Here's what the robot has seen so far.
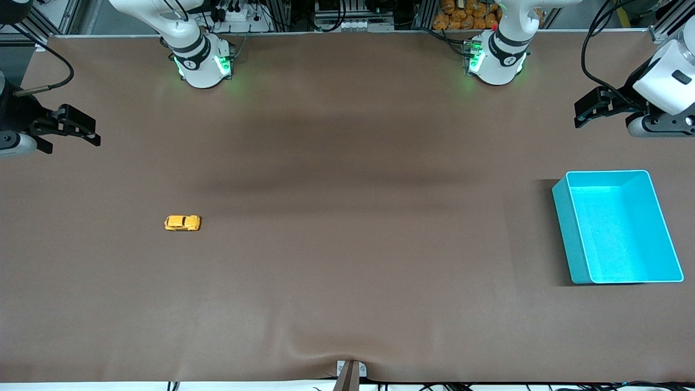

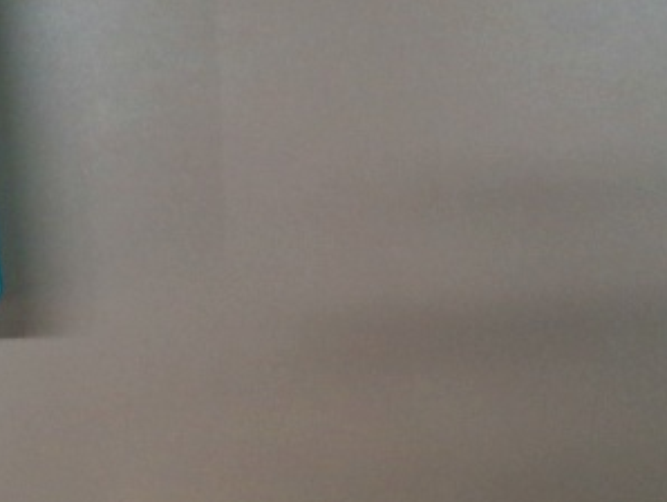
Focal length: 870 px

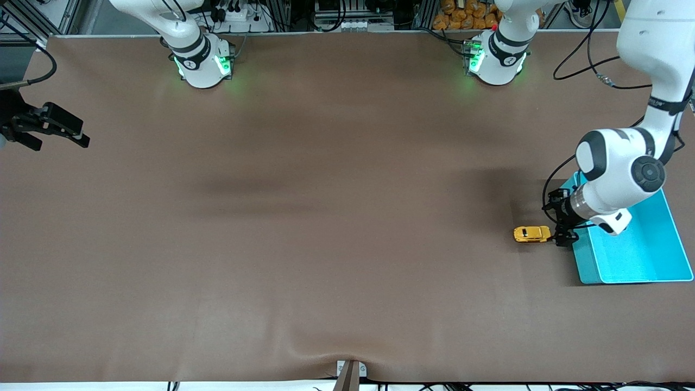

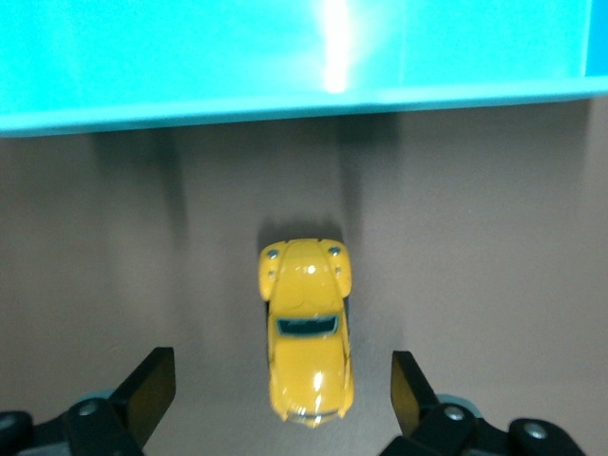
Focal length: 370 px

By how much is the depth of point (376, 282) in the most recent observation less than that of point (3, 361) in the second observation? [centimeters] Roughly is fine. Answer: 39
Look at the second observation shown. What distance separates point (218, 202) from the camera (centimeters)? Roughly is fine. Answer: 60
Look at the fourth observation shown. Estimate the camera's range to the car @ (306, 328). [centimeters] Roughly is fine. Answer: 17
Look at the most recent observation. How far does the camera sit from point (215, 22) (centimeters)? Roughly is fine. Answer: 18
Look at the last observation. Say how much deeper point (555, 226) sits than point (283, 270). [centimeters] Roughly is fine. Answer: 3
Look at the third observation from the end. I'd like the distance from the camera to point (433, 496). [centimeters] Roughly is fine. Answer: 66
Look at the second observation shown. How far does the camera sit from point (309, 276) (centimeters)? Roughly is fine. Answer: 62
